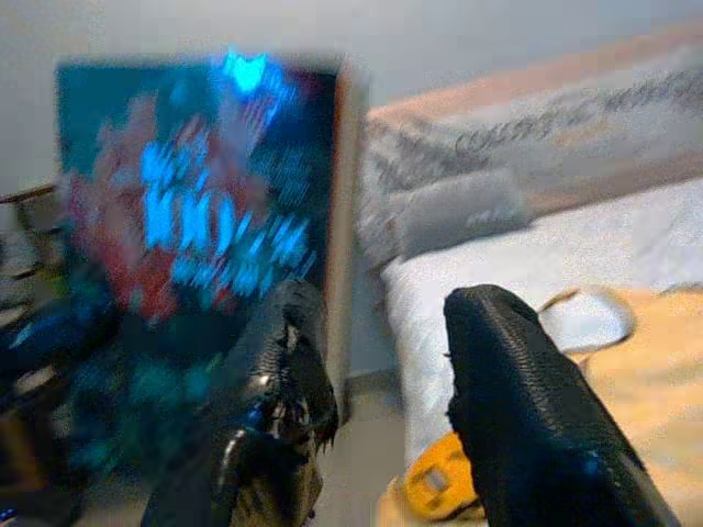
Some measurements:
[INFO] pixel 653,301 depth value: 554mm.
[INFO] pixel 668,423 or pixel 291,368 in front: Pixel 291,368.
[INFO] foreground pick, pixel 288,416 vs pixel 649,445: Pixel 288,416.
